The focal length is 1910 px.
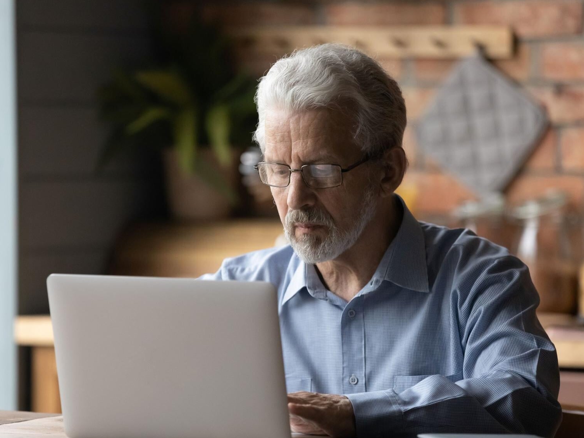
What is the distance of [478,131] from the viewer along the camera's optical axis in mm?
5858

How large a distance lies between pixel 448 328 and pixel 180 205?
299 centimetres

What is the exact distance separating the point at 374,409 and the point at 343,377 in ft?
2.14

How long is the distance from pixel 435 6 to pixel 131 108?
0.99 metres

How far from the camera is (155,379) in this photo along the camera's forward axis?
2462 millimetres

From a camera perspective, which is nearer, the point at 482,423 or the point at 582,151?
the point at 482,423

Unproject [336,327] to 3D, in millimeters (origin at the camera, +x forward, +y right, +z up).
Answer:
(3370, 79, -191)

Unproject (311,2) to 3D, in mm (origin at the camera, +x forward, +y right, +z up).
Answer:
(6141, 64, 695)

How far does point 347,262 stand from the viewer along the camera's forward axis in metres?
3.43

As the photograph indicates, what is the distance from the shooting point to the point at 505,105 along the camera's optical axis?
18.9ft

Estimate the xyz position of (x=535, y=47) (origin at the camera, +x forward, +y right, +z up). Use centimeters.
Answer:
(571, 73, 51)

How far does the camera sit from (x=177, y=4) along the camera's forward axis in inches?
251

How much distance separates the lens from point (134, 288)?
2.45m

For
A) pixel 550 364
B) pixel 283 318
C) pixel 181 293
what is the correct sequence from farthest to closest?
pixel 283 318 > pixel 550 364 > pixel 181 293

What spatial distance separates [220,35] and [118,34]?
40cm

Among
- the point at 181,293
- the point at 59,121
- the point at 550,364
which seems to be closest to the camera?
the point at 181,293

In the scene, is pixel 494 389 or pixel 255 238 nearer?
pixel 494 389

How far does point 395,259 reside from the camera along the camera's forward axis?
10.9 feet

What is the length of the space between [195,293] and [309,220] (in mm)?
897

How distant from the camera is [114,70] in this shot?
5.89 meters

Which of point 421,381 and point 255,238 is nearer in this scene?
point 421,381

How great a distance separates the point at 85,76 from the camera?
5794 millimetres

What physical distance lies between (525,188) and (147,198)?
1336 mm
